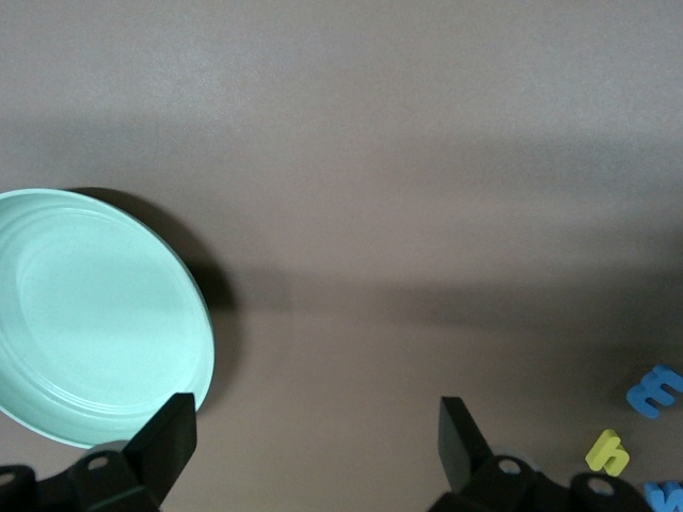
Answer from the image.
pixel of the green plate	[95, 321]
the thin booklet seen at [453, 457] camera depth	Can't see any thin booklet.
